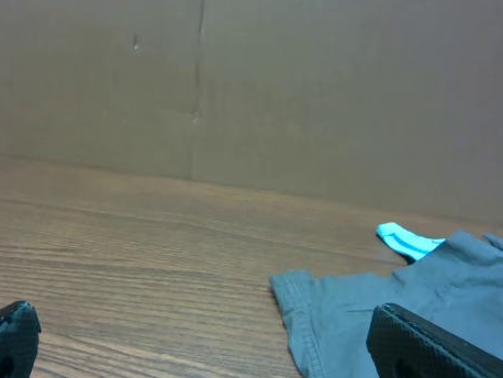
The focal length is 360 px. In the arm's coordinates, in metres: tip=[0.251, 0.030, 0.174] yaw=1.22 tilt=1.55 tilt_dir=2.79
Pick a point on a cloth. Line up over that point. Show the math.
Cloth: at (481, 287)
Where the gripper would land: below the image
Error right in the image ~ 0.301 m
Error up in the image ~ 0.217 m
Image right, in the arm's axes = (cos(yaw), sin(yaw)) = (cos(1.22), sin(1.22)) = (0.344, 0.939)
Image up, in the arm's axes = (-sin(yaw), cos(yaw)) = (-0.939, 0.344)
Move = error right * image right + error up * image up = 0.301 * (0.344, 0.939) + 0.217 * (-0.939, 0.344) = (-0.100, 0.357) m
Target = tip + move = (0.251, 0.030) + (-0.100, 0.357) = (0.151, 0.387) m
Distance to move = sqrt((-0.100)**2 + 0.357**2) = 0.371 m
Lined up already (within 0.02 m)? 0.371 >= 0.02, so no
